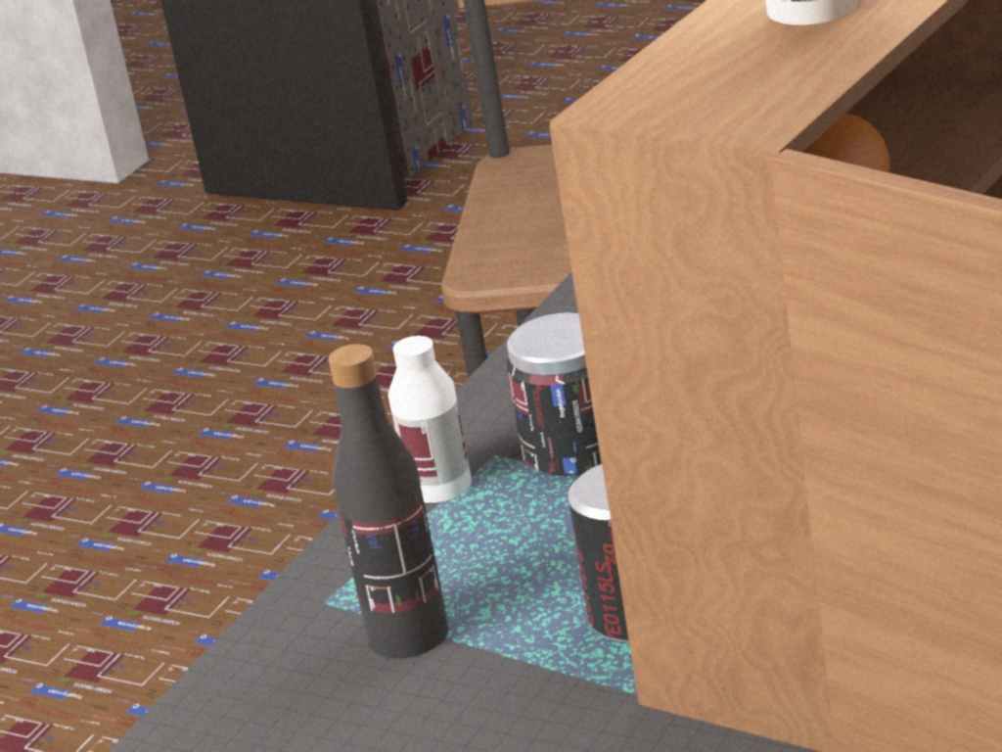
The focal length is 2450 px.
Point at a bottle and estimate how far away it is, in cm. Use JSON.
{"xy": [429, 420], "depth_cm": 188.5}
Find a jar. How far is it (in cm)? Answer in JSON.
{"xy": [553, 396], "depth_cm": 188.3}
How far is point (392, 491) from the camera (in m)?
1.68
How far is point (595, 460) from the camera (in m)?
1.91
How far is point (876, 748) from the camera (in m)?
1.53
